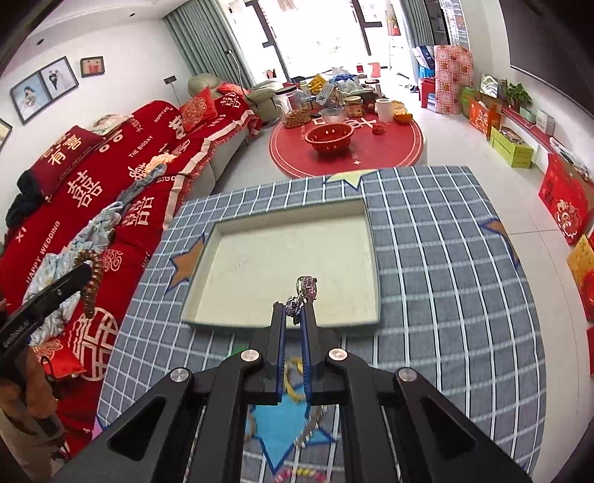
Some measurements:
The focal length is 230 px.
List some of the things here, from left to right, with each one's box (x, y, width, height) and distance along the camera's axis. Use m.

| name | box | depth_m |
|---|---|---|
| red cushion | [180, 88, 38, 45] | 1.714 |
| white shallow tray | [181, 200, 198, 128] | 0.382 |
| red cushion | [216, 82, 35, 13] | 2.064 |
| yellow bracelet | [284, 357, 21, 45] | 0.261 |
| red plastic basket | [305, 123, 49, 33] | 0.780 |

